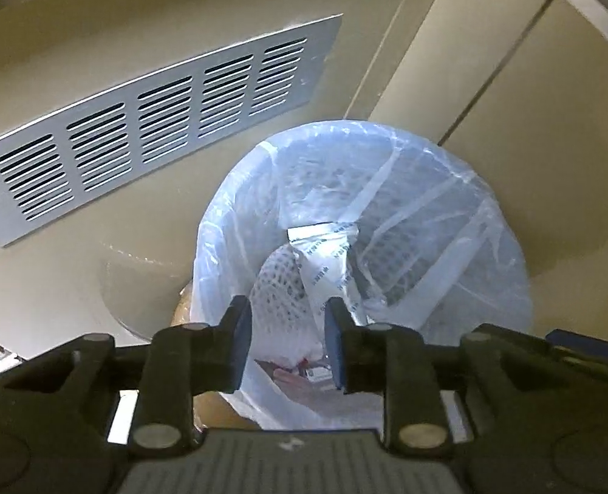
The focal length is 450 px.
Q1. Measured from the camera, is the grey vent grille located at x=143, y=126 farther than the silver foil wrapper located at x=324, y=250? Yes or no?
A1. no

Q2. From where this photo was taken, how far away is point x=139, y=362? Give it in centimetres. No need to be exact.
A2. 9 centimetres

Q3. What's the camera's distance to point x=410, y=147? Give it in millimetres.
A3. 346 millimetres

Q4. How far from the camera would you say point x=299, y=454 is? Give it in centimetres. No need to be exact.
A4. 6 centimetres

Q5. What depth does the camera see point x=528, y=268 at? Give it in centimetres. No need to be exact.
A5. 35 centimetres

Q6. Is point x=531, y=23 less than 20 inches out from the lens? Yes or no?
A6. yes

